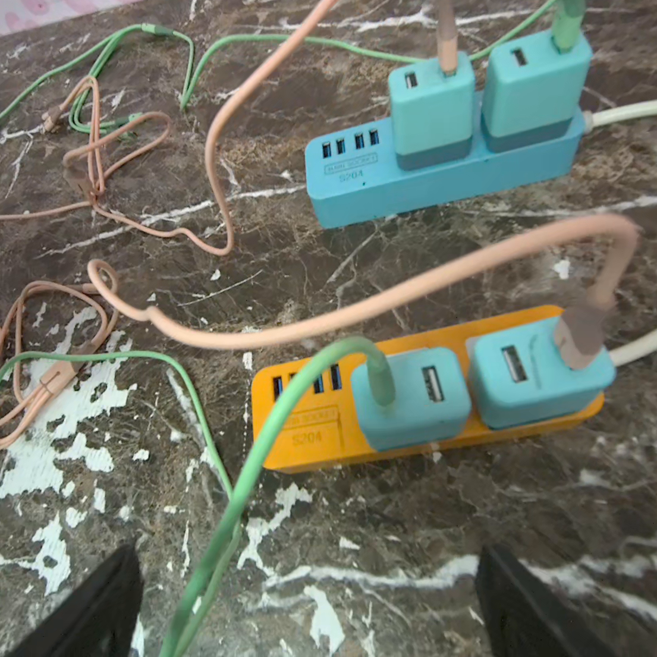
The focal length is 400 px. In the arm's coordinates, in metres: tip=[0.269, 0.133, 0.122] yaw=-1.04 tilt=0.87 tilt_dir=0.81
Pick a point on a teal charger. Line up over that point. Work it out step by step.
Teal charger: at (427, 412)
Spot straight below the gripper: (380, 494)
Gap right in the image ≈ 0.028 m
Gap up in the image ≈ 0.029 m
Image right, in the arm's axes = (cos(yaw), sin(yaw)) = (cos(-1.04), sin(-1.04)) = (0.506, -0.862)
Image up, in the arm's axes = (-sin(yaw), cos(yaw)) = (0.862, 0.506)
Move = gap right × image right + gap up × image up = 0.028 × (0.506, -0.862) + 0.029 × (0.862, 0.506) = (0.039, -0.009) m
Target = tip + move = (0.269, 0.133) + (0.039, -0.009) = (0.308, 0.124) m
Distance to move = √(0.039² + (-0.009)²) = 0.040 m
Already lined up (within 0.02 m)? 0.040 ≥ 0.02, so no
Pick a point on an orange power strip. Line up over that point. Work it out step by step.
Orange power strip: at (320, 440)
Spot straight below the gripper: (380, 494)
Gap right in the image ≈ -0.024 m
Gap up in the image ≈ 0.023 m
Image right, in the arm's axes = (cos(yaw), sin(yaw)) = (cos(-1.04), sin(-1.04)) = (0.506, -0.862)
Image up, in the arm's axes = (-sin(yaw), cos(yaw)) = (0.862, 0.506)
Move = gap right × image right + gap up × image up = -0.024 × (0.506, -0.862) + 0.023 × (0.862, 0.506) = (0.008, 0.032) m
Target = tip + move = (0.269, 0.133) + (0.008, 0.032) = (0.277, 0.165) m
Distance to move = √(0.008² + 0.032²) = 0.033 m
Already lined up (within 0.02 m)? 0.033 ≥ 0.02, so no
